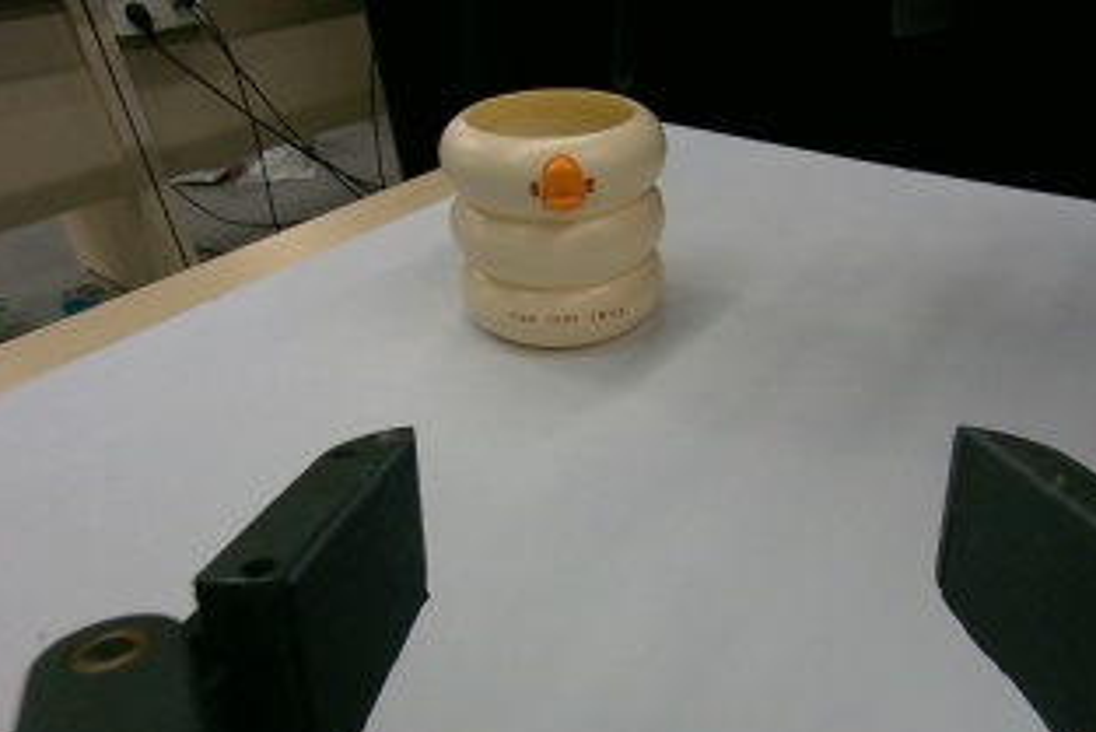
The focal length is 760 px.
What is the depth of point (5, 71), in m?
1.212
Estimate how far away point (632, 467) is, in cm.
29.9
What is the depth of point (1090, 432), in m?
0.315
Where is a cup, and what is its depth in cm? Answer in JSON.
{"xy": [555, 148], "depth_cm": 30.6}
